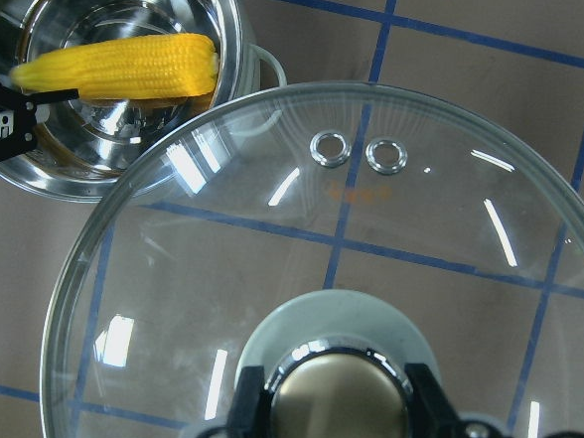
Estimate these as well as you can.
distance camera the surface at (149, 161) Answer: Roughly 22.4 centimetres.
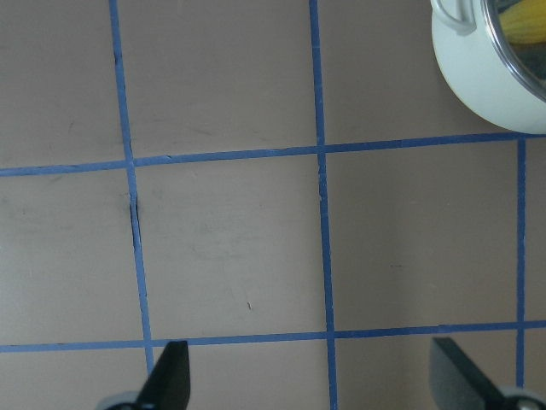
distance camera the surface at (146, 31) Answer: Roughly 47.6 centimetres.
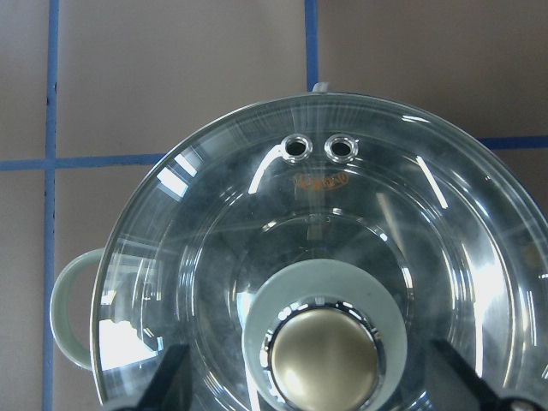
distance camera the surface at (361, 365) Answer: Roughly 14.0 centimetres.
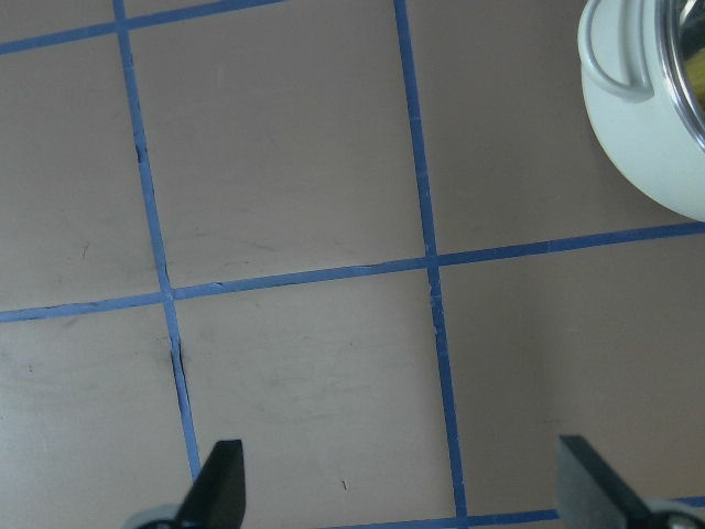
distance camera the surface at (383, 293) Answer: Roughly 44.3 centimetres.
